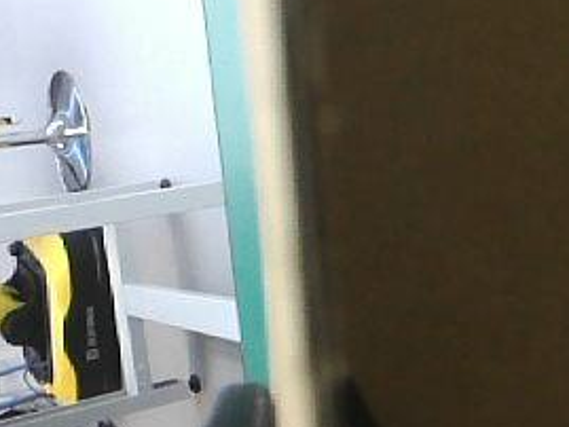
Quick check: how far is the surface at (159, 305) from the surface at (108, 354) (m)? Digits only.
0.57

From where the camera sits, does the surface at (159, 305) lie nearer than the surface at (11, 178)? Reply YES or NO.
YES

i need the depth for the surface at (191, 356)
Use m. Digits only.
2.84

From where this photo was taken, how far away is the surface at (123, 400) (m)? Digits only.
2.78

